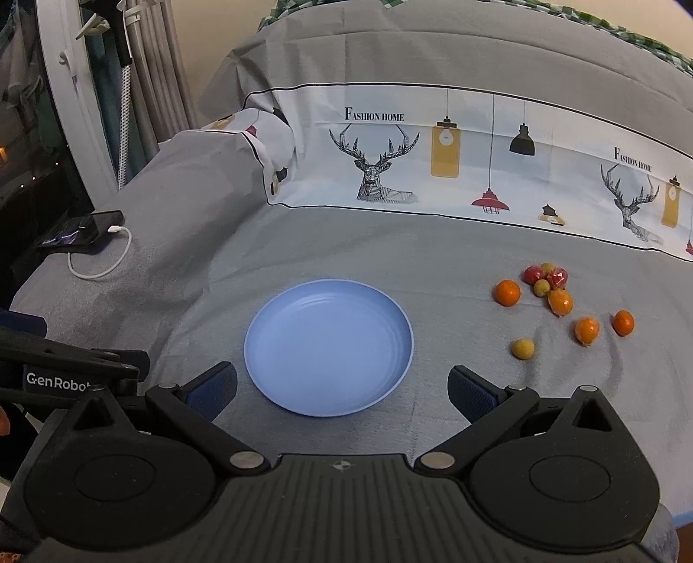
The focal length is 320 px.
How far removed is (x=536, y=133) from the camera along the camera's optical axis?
1.726 feet

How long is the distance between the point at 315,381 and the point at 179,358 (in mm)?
185

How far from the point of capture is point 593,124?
0.465 metres

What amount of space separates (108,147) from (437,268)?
40.19 inches

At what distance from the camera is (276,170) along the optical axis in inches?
24.86

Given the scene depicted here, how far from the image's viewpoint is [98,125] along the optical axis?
0.720 m

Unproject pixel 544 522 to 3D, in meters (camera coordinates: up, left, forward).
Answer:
(-0.037, -0.033, 0.035)

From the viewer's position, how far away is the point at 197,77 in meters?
0.840

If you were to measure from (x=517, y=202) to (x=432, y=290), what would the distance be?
0.328 m

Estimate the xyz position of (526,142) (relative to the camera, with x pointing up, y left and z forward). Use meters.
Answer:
(0.308, -0.379, 0.543)

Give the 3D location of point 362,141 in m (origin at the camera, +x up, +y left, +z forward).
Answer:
(0.322, -0.043, 0.647)

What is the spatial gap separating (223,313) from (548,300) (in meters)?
0.464

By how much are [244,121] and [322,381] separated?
56.5 cm

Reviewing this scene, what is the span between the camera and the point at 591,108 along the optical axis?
1.473ft

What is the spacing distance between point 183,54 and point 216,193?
2.609 ft

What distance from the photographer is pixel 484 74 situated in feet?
1.646

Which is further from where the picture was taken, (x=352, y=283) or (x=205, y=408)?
(x=352, y=283)

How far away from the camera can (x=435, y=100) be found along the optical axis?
0.562 metres

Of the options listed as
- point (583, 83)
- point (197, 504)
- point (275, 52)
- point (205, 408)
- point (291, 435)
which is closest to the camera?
point (197, 504)

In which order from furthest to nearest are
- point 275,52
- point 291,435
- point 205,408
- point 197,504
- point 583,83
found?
1. point 275,52
2. point 583,83
3. point 291,435
4. point 205,408
5. point 197,504

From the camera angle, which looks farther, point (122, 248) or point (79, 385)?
point (122, 248)

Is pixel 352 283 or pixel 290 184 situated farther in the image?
pixel 290 184

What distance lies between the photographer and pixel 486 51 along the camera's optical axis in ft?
1.554
